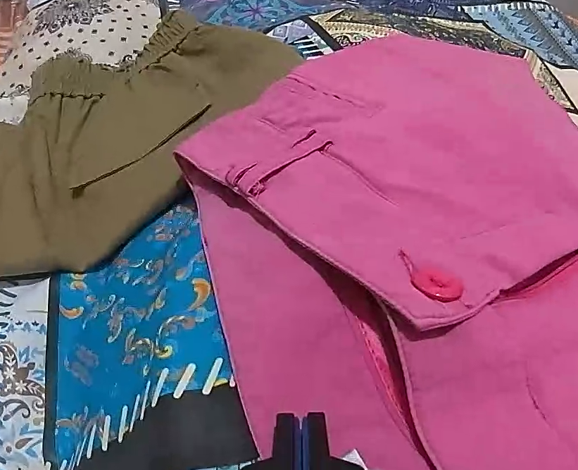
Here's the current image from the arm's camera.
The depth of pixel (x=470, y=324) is 0.12 m.
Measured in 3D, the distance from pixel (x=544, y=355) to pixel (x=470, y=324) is 0.03 m.
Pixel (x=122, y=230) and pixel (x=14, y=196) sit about 0.09 m from each other.
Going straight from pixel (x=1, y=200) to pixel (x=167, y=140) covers 0.12 m.
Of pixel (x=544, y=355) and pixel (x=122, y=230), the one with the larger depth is pixel (x=122, y=230).
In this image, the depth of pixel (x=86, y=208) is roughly 0.27 m.
